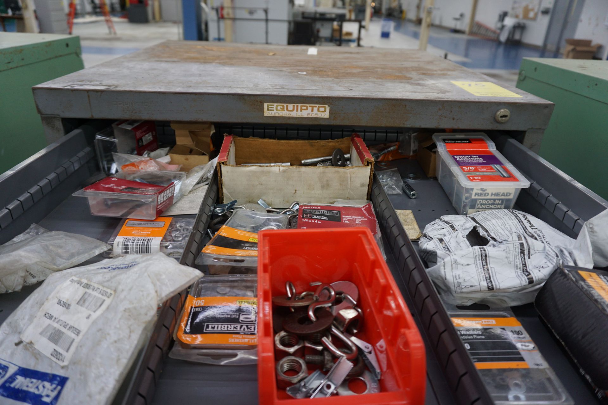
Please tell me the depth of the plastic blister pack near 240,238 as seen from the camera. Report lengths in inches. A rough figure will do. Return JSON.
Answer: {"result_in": 20}
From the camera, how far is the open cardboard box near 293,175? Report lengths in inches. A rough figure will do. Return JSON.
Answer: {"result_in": 22}
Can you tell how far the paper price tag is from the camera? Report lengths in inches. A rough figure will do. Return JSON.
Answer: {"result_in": 25}
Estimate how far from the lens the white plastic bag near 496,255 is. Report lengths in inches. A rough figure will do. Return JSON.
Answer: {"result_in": 17}
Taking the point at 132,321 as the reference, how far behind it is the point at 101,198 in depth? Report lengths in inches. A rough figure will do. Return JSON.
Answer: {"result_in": 8}
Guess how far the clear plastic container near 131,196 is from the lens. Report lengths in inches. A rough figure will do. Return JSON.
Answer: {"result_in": 20}
